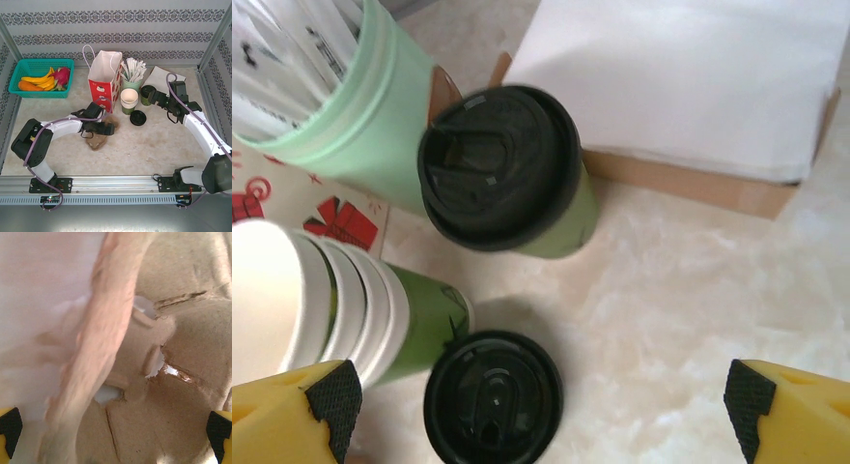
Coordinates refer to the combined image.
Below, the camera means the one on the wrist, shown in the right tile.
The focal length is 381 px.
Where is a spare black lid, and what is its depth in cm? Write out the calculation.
Location: (492, 398)
Edges: (424, 397), (562, 397)
Size in the image = 562 - 424 = 138 px
Real size ≈ 9.0 cm
Distance = focal length · real size / size in the image = 381 · 9.0 / 138 = 24.8 cm
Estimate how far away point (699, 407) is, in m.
0.230
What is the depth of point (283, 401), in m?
0.070
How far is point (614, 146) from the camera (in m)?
0.242
